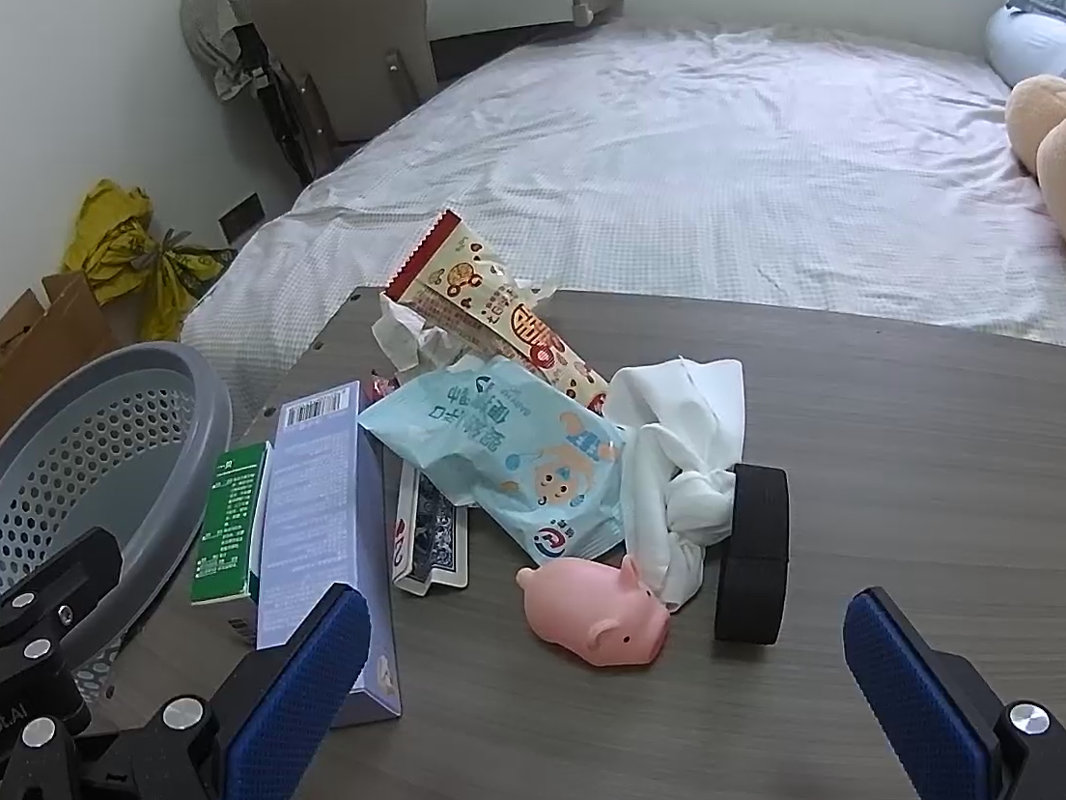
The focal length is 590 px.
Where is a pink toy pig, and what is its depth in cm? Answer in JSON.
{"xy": [599, 614], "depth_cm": 17.6}
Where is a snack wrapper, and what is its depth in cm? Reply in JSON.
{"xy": [492, 310], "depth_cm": 23.4}
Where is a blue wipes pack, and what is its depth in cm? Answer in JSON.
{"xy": [512, 465], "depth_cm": 21.3}
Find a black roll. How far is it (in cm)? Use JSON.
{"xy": [753, 552], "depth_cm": 18.0}
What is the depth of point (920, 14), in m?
1.16
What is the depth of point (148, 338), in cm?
110.4
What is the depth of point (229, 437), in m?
0.28
